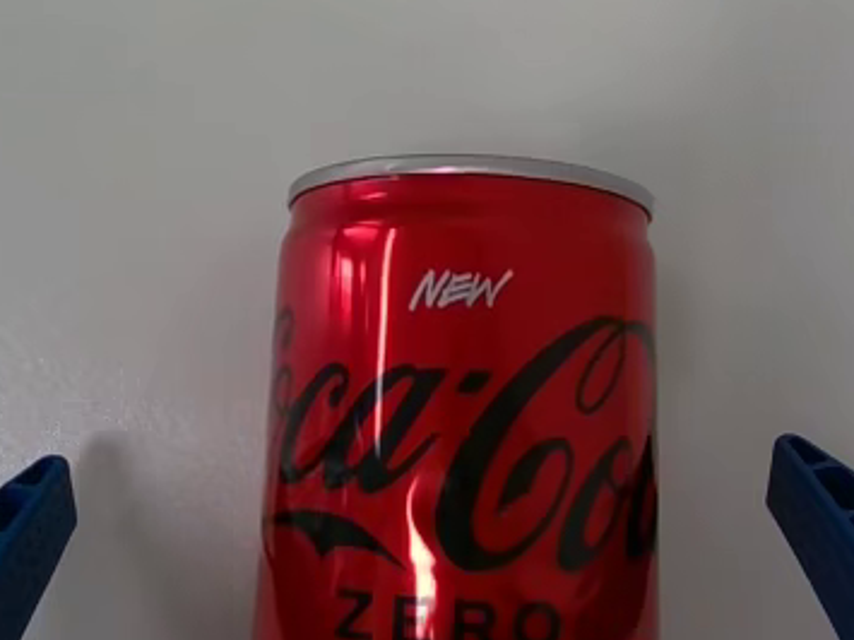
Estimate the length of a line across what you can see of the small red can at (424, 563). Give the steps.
Real span ≈ 4.7 cm
Opposite edges: (263, 563), (655, 563)
Span in the image = 655 - 263 = 392 px
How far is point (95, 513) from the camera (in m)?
0.144
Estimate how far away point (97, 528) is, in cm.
14.4
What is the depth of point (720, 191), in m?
0.166
